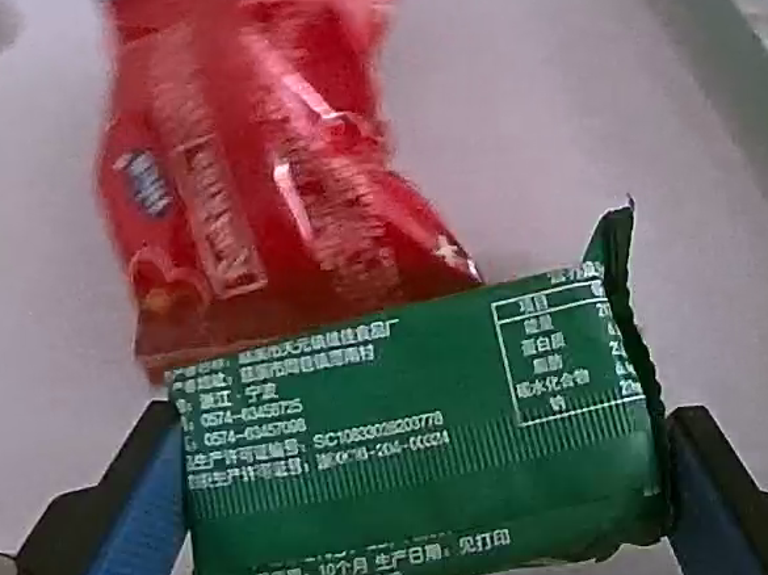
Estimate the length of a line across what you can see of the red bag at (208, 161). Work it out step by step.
Real size ≈ 5.2 cm
Endpoints: (100, 186), (383, 121)
Apparent size = √((383 − 100)² + (186 − 121)²) = 290 px
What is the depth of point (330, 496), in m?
0.103
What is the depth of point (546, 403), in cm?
10.4
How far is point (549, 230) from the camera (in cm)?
15.9
